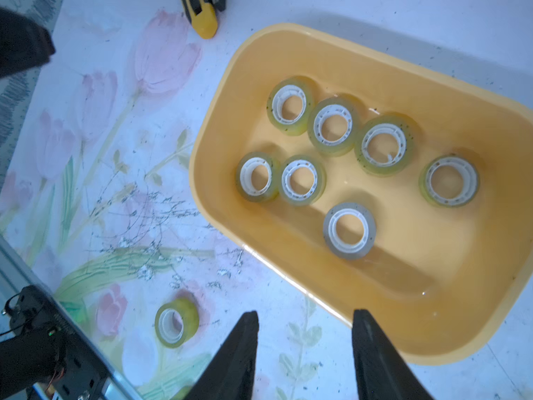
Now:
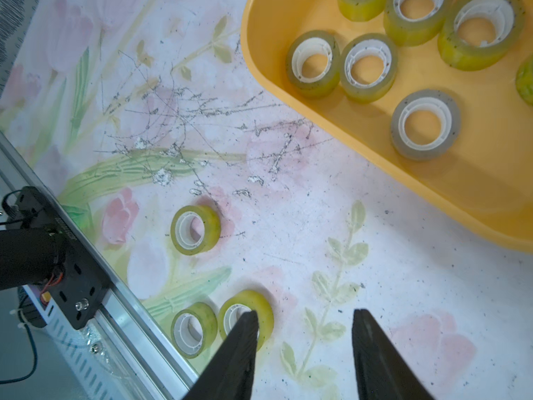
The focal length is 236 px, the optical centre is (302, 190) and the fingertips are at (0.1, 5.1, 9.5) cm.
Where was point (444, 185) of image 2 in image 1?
[375, 274]
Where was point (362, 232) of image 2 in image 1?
[316, 317]
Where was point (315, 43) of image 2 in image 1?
[257, 161]
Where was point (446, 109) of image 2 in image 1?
[364, 218]
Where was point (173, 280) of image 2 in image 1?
[163, 367]
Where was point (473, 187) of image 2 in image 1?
[397, 275]
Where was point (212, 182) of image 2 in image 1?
[187, 276]
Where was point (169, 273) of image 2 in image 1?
[159, 361]
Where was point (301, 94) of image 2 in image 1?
[250, 204]
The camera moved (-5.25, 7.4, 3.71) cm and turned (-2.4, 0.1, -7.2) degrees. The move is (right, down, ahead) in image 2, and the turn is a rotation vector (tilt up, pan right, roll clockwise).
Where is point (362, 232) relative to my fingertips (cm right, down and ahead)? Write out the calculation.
Same point in image 1: (316, 317)
Lens distortion: small, but non-square pixels can throw off triangulation
Depth by eye ≈ 20.1 cm
Right of the camera ≈ 5.2 cm
Down from the camera ≈ 3.4 cm
From the fingertips = (right, down, depth) - fingertips = (5.2, 3.4, 20.1) - (0.1, 5.1, 9.5) = (5.1, -1.7, 10.6) cm
Between the fingers? no
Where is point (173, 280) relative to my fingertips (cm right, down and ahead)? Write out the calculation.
Same point in image 1: (163, 367)
Lens distortion: small, but non-square pixels can throw off triangulation
Depth by eye ≈ 25.7 cm
Right of the camera ≈ -14.0 cm
Down from the camera ≈ 9.2 cm
From the fingertips = (right, down, depth) - fingertips = (-14.0, 9.2, 25.7) - (0.1, 5.1, 9.5) = (-14.1, 4.1, 16.2) cm
Between the fingers? no
